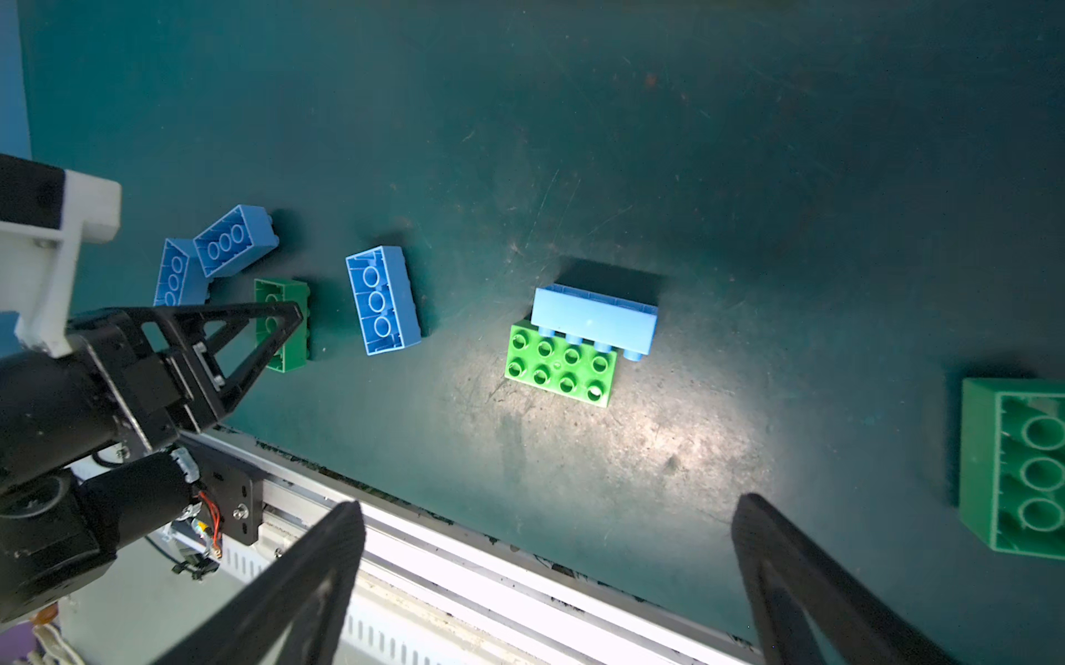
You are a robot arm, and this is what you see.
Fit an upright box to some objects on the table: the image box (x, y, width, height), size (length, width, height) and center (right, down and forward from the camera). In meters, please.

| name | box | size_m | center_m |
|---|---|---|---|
| blue toy brick | [346, 246, 75, 109] | [0.065, 0.040, 0.023] | [-0.097, -0.022, 0.254] |

